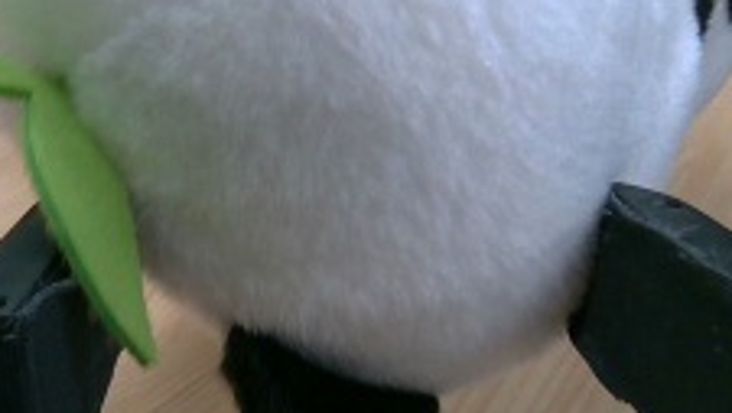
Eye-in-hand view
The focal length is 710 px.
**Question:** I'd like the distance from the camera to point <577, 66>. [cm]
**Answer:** It's about 9.3 cm away.

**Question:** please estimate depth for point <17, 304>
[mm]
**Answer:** Close to 66 mm.

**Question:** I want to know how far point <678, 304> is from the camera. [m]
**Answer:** Depth: 0.082 m.

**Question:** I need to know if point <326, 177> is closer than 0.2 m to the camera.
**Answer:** Yes.

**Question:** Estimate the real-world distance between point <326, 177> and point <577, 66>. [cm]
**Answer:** Estimated: 3.7 cm.

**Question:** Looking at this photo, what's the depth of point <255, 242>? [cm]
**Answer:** 8.3 cm or so.

